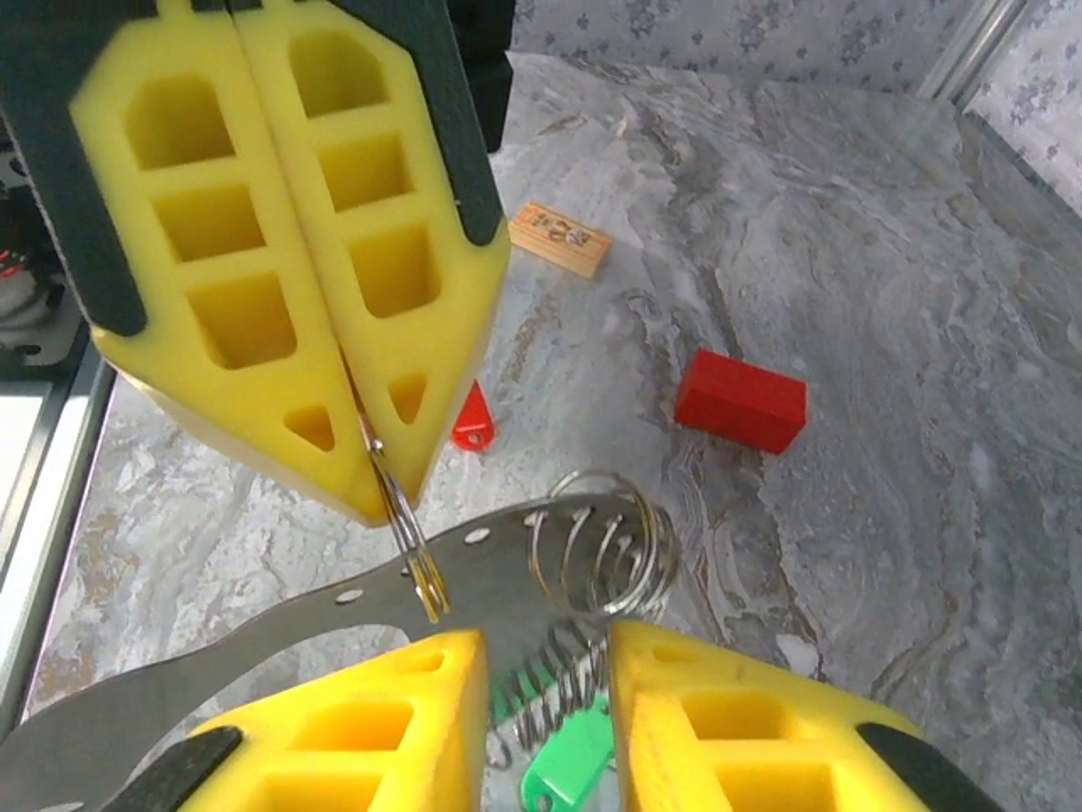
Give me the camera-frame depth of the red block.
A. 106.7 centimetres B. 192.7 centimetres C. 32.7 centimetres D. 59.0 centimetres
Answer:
C
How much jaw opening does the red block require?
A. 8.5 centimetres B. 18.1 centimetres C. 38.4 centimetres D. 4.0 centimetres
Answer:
D
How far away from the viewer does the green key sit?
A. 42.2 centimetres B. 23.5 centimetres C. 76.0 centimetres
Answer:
B
